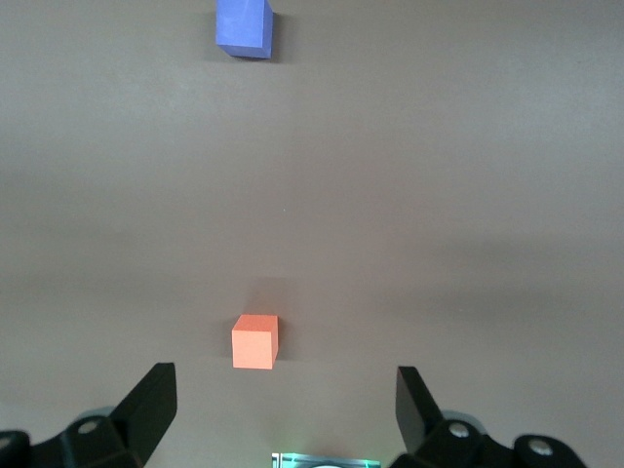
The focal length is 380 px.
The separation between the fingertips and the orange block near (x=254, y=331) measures 42.0 centimeters.
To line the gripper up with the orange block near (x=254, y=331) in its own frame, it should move 7.5 centimeters left and 13.2 centimeters down.
